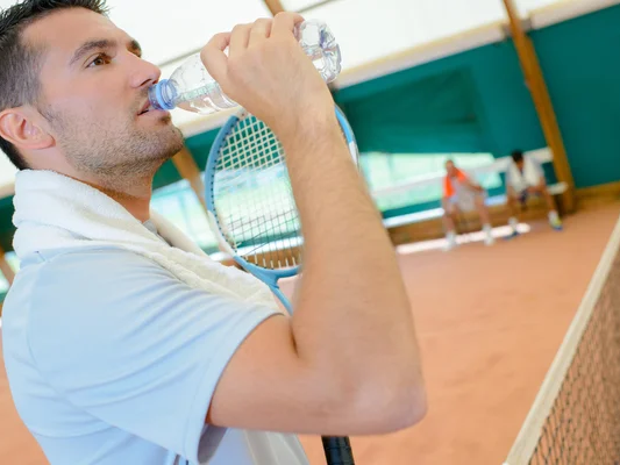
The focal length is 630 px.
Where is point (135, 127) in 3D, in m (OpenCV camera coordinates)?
(-0.30, -0.18, 1.05)

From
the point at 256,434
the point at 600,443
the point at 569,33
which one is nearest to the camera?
the point at 256,434

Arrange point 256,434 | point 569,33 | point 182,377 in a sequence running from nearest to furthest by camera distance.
1. point 182,377
2. point 256,434
3. point 569,33

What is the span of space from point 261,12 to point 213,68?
754cm

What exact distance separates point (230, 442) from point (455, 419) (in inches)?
98.7

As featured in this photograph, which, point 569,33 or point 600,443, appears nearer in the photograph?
point 600,443

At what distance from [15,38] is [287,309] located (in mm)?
729

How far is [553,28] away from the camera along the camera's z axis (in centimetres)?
775

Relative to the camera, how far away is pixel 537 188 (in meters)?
7.95

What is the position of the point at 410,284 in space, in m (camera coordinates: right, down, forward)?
(1.05, 0.54, 6.60)

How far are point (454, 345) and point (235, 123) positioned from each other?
123 inches

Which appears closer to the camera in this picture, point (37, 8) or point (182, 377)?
point (182, 377)

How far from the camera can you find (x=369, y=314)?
0.67 m

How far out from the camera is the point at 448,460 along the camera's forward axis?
112 inches

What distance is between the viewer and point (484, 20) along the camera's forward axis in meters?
7.90

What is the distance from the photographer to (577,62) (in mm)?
7844

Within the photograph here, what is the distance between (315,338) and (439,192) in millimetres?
8551

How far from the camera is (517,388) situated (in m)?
3.36

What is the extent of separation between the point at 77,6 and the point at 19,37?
0.13 meters

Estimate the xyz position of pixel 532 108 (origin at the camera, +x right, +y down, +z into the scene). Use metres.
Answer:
(2.88, -1.61, 8.18)

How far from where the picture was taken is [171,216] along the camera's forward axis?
10.8 m

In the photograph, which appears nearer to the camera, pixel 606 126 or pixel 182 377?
pixel 182 377

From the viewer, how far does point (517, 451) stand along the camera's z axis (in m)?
1.10
